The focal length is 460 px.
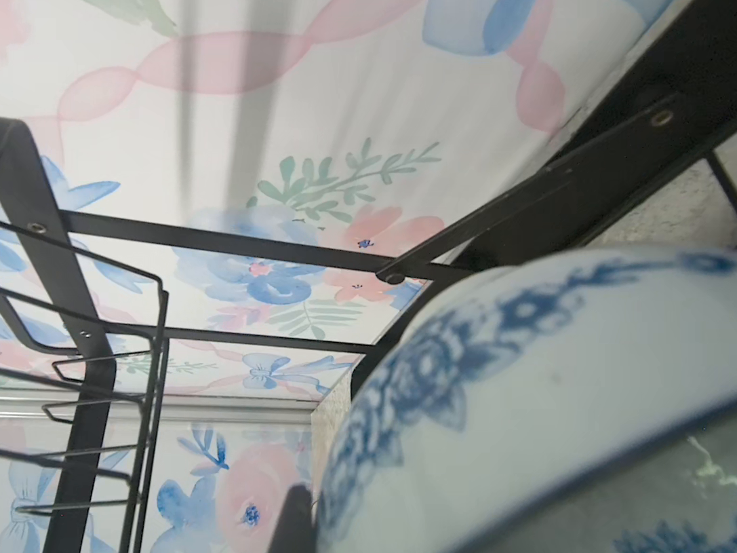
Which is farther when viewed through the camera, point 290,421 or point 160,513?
point 290,421

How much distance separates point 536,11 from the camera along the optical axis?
22.0cm

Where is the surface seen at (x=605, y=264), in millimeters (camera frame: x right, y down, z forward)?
(36, -2, 74)

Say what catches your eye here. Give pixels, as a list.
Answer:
- blue-and-white bowl (589, 408)

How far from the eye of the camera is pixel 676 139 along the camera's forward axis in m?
0.153

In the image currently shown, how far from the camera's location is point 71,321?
0.213m

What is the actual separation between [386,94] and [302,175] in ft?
0.267

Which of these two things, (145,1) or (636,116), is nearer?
(636,116)

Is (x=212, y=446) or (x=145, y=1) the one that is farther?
(x=212, y=446)

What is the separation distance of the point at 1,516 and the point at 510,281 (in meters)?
0.762

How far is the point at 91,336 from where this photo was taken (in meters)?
0.232

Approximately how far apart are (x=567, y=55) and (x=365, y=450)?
23.9 cm

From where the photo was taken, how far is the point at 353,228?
357 millimetres

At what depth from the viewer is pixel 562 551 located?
3.66 inches

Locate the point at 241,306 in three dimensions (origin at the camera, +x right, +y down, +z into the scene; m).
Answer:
(-0.133, 0.028, 0.459)

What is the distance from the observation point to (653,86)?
5.38 inches

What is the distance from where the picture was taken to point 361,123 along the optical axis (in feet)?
0.887

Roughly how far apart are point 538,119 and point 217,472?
0.640m
